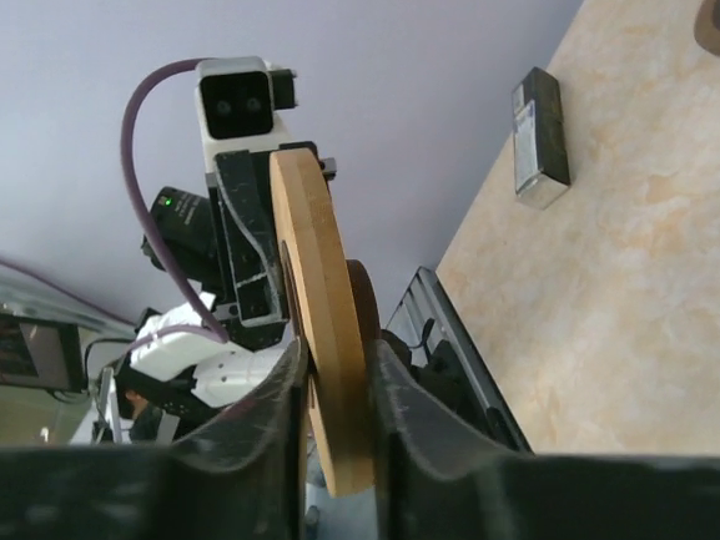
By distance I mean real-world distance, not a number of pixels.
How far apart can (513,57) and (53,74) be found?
64.0 cm

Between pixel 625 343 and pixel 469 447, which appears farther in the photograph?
pixel 625 343

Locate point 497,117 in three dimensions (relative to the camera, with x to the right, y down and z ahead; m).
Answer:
(0.206, -0.228, 0.739)

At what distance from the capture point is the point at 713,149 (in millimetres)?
369

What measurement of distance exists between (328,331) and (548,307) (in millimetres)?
413

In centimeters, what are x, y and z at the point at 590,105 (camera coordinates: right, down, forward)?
(25.4, -18.1, 54.0)

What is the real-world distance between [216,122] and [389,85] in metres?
0.473

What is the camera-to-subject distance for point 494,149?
75.8cm

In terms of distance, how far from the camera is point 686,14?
0.449m

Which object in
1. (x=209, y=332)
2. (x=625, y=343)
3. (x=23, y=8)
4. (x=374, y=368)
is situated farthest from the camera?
(x=23, y=8)

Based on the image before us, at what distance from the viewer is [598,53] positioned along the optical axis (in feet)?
1.843

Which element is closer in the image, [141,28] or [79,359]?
[141,28]

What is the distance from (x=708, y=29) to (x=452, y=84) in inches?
14.12

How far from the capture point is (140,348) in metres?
0.533

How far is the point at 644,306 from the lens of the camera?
1.234 feet

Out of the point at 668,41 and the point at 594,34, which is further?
the point at 594,34

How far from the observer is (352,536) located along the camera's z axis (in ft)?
2.310

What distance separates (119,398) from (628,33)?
2.355 feet

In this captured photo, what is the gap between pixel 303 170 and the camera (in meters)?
0.133

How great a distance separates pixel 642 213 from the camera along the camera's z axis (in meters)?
0.413

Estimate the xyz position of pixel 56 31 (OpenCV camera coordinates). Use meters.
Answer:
(-0.401, -0.315, 0.645)

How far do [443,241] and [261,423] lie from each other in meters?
0.757

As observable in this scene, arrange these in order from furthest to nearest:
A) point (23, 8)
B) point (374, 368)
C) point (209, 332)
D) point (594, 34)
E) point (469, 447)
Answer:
point (23, 8), point (594, 34), point (209, 332), point (374, 368), point (469, 447)
